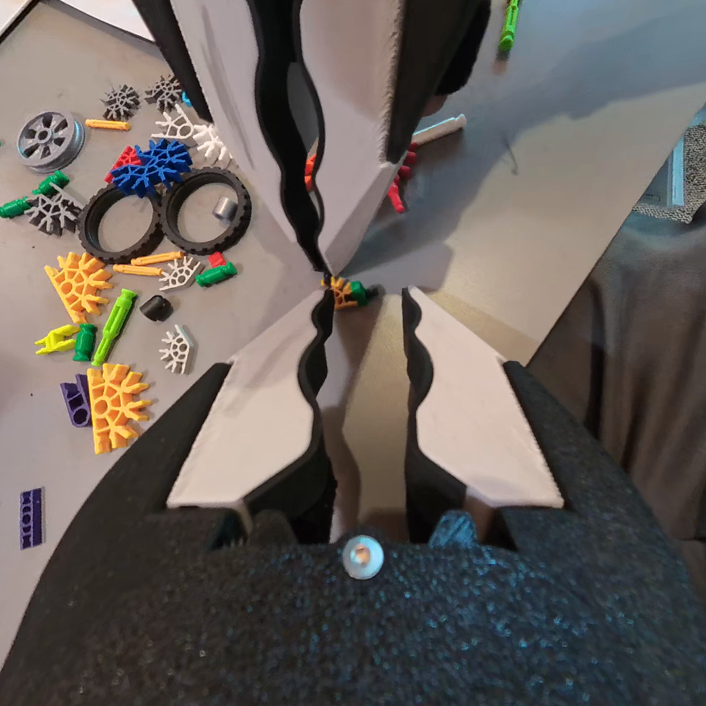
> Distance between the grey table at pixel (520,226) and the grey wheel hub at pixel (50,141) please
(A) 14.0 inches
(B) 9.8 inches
B
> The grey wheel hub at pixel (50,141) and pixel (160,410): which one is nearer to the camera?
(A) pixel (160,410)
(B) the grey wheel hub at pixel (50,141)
A
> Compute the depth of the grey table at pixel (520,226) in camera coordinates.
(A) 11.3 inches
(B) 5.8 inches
B
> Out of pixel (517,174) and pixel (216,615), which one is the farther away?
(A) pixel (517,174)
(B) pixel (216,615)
A
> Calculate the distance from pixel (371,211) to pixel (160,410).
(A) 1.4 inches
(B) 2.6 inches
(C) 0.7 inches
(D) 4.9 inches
D
